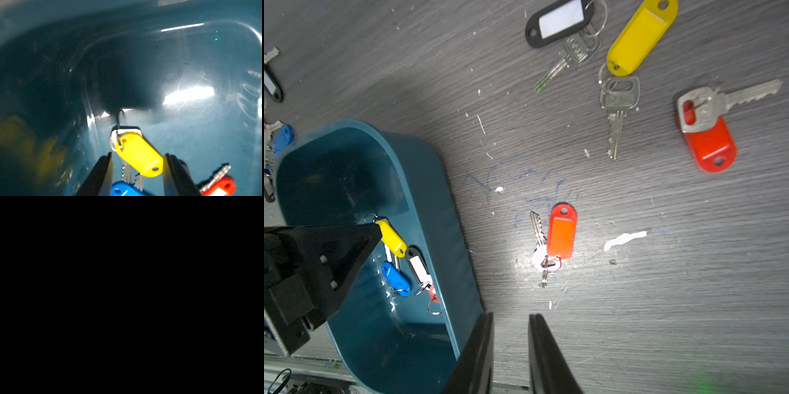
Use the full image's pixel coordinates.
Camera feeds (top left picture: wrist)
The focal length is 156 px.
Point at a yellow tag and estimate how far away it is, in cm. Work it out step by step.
Location: (139, 153)
Opposite edges: (131, 165), (149, 144)
Apparent size = √((149 − 131)² + (165 − 144)²) = 28 px
Real size ≈ 2.1 cm
Depth = focal length × real size / apparent size = 156 × 2.1 / 28 = 11.7 cm
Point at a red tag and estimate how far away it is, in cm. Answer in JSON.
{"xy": [217, 191], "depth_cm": 13.4}
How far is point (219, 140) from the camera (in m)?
0.12
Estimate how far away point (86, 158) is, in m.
0.11
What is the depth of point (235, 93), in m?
0.11
